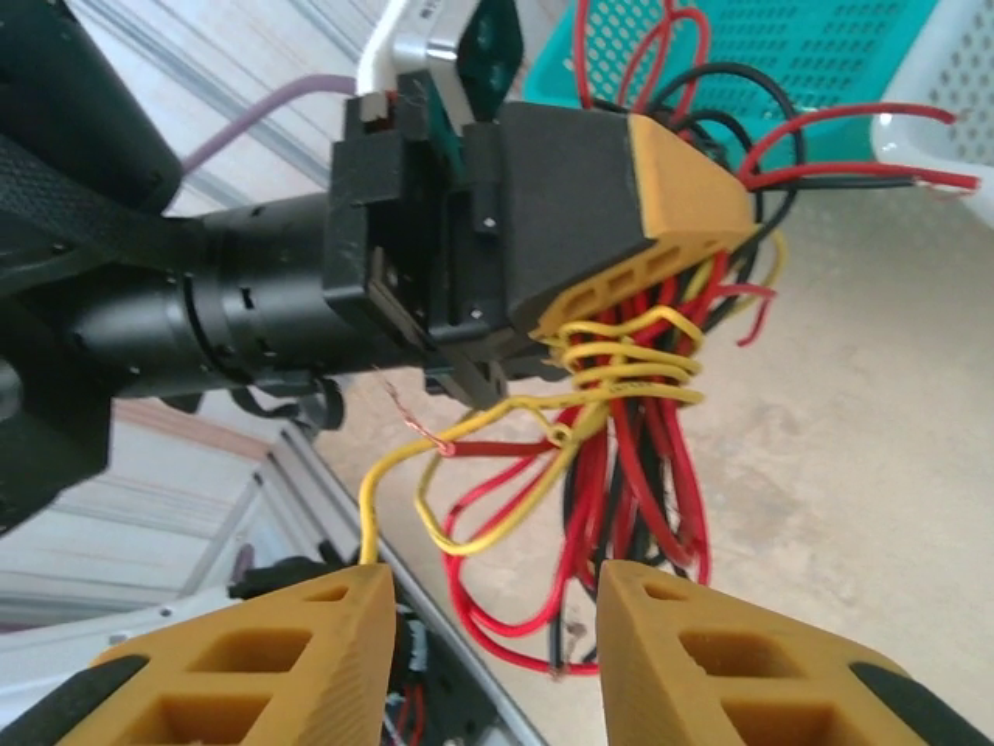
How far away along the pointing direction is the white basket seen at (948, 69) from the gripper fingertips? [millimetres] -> 262 mm.
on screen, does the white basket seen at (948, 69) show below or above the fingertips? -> Above.
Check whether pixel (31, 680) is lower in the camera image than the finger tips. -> Yes.
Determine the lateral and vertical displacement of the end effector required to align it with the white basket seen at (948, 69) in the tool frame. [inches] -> 8.5 in to the right, then 2.7 in up.
